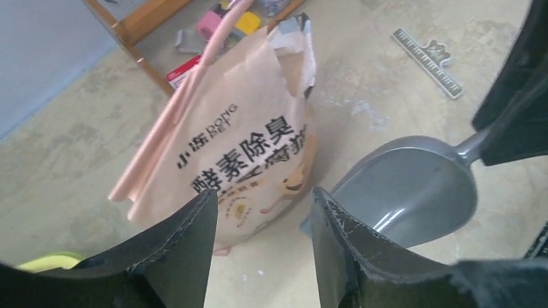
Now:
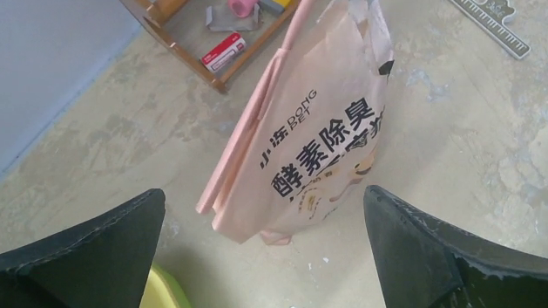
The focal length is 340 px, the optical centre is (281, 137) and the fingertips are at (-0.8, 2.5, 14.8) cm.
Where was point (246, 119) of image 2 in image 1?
[161, 121]
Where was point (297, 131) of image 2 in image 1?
[217, 140]
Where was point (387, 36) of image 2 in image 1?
[313, 65]
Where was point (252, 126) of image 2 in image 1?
[168, 129]
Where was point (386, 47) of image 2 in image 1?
[311, 75]
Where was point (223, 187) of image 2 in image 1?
[140, 181]
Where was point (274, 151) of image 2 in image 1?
[193, 155]
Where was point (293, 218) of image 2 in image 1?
[222, 225]
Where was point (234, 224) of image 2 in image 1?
[152, 217]
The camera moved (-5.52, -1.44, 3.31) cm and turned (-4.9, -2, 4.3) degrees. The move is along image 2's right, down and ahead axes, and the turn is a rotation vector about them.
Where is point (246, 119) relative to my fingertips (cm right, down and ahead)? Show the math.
Match in image 1: (161, 121)
Lens distortion: small
Corrected for the turn = (161, 121) rotated by (4.9, 2, -4.3) degrees = (172, 101)
Parallax in x = 172 - 246 = -74 px
Pixels from centre = 172 - 281 = -109 px
Depth = (focal length * move right - pixels from centre * move ahead) / parallax = (340 * (-5.52) - (-109) * 3.31) / (-74) = (-1876.8 - (-360.79)) / (-74) = -1516.01 / (-74) = 20.5 cm
Right of the camera = (x - centre x) * depth / focal length = (246 - 281) * 20.5 / 340 = -2.1 cm
Down from the camera = (y - centre y) * depth / focal length = (119 - 137) * 20.5 / 340 = -1.1 cm
Offset = (right, down, depth) - fingertips = (-2.1, -1.1, 20.5) - (-0.8, 2.5, 14.8) = (-1.3, -3.6, 5.7) cm
Between the fingers? no
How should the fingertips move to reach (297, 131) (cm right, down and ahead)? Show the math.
Match in image 1: (217, 140)
Lens distortion: small
Corrected for the turn = (217, 140) rotated by (4.9, 2, -4.3) degrees = (228, 115)
Parallax in x = 228 - 297 = -69 px
Pixels from centre = 228 - 281 = -53 px
Depth = (focal length * move right - pixels from centre * move ahead) / parallax = (340 * (-5.52) - (-53) * 3.31) / (-69) = (-1876.8 - (-175.43)) / (-69) = -1701.37 / (-69) = 24.7 cm
Right of the camera = (x - centre x) * depth / focal length = (297 - 281) * 24.7 / 340 = 1.2 cm
Down from the camera = (y - centre y) * depth / focal length = (131 - 137) * 24.7 / 340 = -0.4 cm
Offset = (right, down, depth) - fingertips = (1.2, -0.4, 24.7) - (-0.8, 2.5, 14.8) = (2.0, -2.9, 9.9) cm
Between the fingers? no
